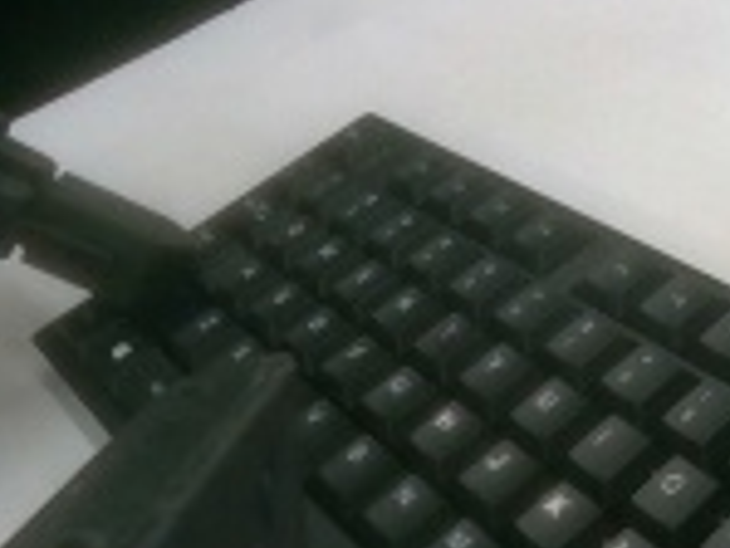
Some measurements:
Measured in 3D, the distance from the spot at pixel (536, 207) to the spot at pixel (369, 266) is 48 mm.
Measured in 3D, the distance from the spot at pixel (95, 12) to the spot at pixel (433, 433) is 389 mm.
Measured in 3D, the distance from the spot at pixel (232, 227) to the spot at pixel (296, 105) is 106 mm.
Relative to the camera, the spot at pixel (85, 105) sits at a depth of 484 mm.
From the lens, the spot at pixel (232, 227) is about 336 mm away.
Of the two, the spot at pixel (296, 105) and the spot at pixel (433, 433), the farther is the spot at pixel (296, 105).
The estimated depth of the spot at pixel (536, 207) from the camera is 289 mm.
